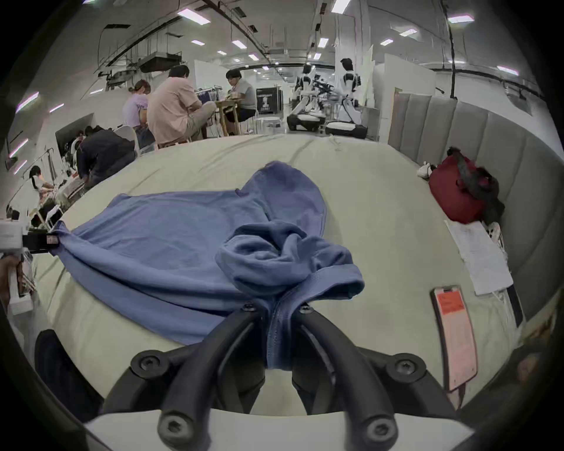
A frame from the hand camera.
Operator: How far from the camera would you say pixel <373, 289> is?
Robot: 18.9 centimetres
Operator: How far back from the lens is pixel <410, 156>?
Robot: 59.9 centimetres
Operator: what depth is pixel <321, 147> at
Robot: 63.6 centimetres
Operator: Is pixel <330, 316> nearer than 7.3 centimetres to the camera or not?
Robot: nope
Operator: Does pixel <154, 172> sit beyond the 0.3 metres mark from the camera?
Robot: yep
